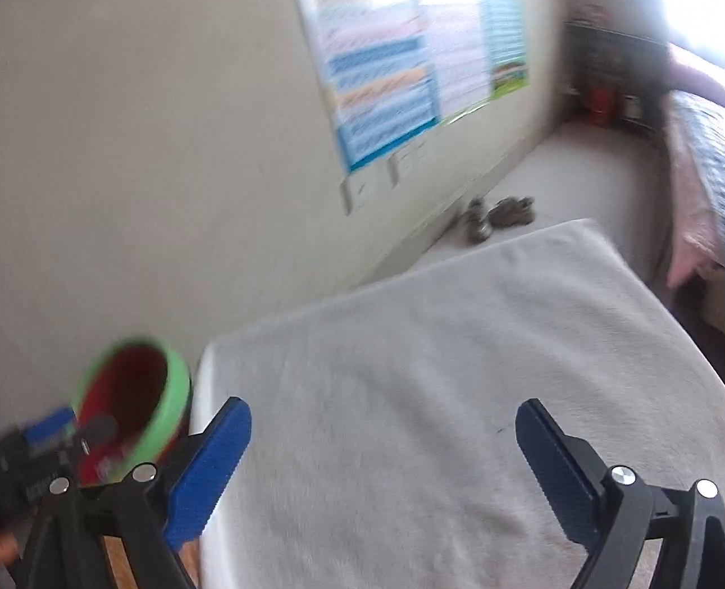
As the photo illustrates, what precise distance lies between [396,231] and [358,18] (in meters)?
0.620

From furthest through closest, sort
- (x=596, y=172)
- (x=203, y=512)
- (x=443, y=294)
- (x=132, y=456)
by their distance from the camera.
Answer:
(x=596, y=172)
(x=443, y=294)
(x=132, y=456)
(x=203, y=512)

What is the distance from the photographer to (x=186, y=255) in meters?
0.586

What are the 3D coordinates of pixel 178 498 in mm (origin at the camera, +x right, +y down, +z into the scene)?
(-46, 49, 65)

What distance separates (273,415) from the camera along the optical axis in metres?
0.325

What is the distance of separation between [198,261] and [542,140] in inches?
73.61

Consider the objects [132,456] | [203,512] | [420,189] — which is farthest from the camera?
[420,189]

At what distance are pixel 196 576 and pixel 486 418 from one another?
0.938 feet

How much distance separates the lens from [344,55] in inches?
25.18

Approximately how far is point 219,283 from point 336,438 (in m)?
0.480

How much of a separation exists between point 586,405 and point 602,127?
239.3cm

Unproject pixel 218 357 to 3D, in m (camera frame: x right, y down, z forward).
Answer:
(-0.179, 0.076, 0.397)

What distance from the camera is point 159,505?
0.201ft

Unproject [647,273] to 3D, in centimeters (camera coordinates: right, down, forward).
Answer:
(95.3, -8.3, 86.8)

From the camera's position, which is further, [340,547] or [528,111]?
[528,111]

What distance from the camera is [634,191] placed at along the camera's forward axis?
3.882 ft

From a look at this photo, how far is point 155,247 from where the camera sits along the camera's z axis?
53.5 cm

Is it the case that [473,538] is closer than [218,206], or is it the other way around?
[473,538]

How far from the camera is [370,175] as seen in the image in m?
0.857

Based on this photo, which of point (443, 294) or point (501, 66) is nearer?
point (443, 294)

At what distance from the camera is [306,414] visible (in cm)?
31.9

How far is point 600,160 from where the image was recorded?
4.662ft

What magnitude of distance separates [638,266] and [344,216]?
0.982m
